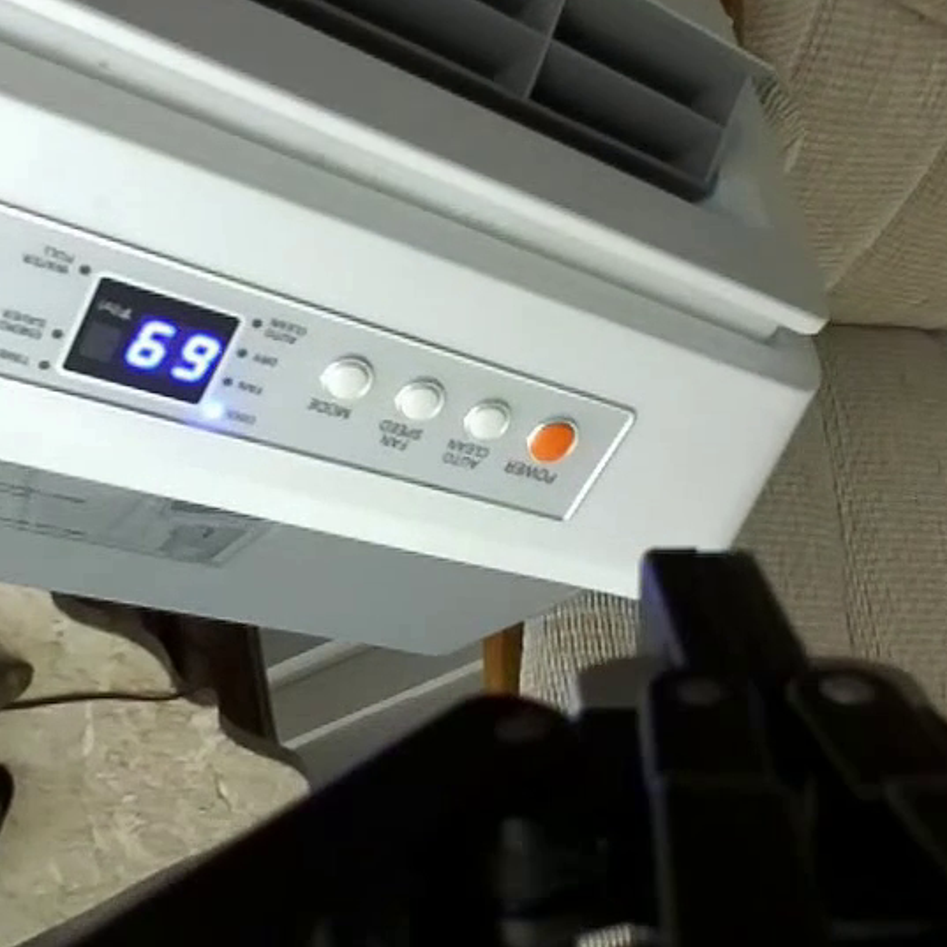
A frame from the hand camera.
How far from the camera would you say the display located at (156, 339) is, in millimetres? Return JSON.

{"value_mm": 348}

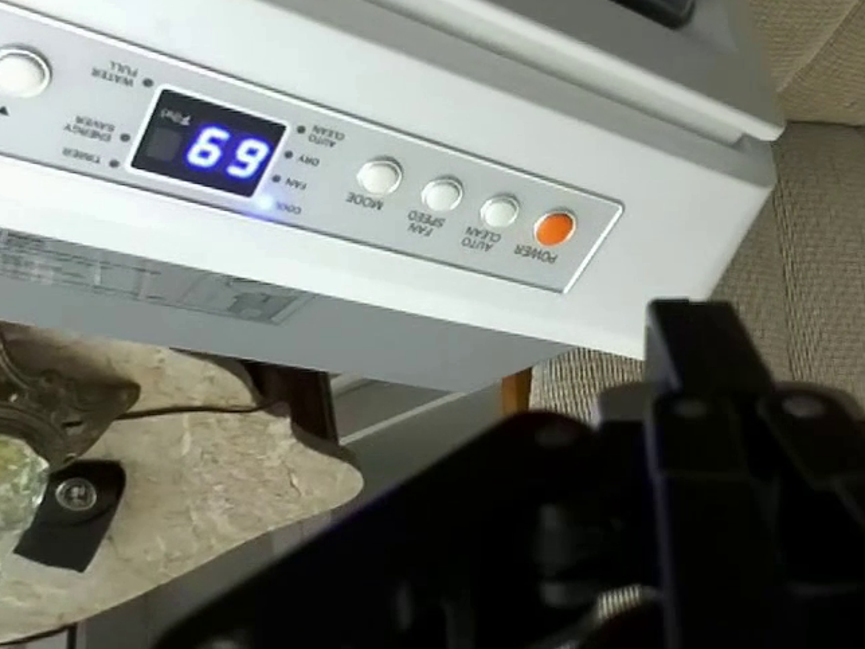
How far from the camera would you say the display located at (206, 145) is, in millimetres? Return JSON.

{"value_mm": 307}

